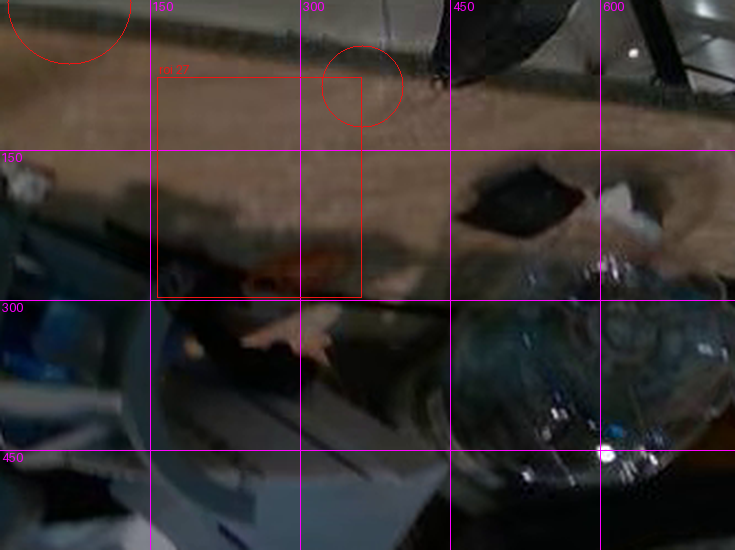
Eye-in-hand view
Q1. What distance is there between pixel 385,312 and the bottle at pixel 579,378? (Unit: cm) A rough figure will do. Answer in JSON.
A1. {"result_cm": 6}

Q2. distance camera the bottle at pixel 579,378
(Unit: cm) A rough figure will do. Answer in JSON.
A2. {"result_cm": 23}

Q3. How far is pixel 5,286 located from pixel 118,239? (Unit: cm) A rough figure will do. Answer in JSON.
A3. {"result_cm": 3}

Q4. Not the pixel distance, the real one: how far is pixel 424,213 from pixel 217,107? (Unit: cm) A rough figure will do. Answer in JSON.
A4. {"result_cm": 6}

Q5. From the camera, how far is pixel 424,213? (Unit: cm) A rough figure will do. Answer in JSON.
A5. {"result_cm": 23}

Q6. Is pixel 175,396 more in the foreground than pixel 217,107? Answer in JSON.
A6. {"result": false}

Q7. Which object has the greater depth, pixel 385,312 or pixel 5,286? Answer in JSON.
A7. {"result": "pixel 385,312"}

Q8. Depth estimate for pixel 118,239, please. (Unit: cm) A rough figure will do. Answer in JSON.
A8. {"result_cm": 22}

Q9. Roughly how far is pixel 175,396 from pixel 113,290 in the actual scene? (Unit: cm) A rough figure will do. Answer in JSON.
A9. {"result_cm": 3}

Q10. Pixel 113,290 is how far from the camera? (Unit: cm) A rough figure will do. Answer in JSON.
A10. {"result_cm": 22}

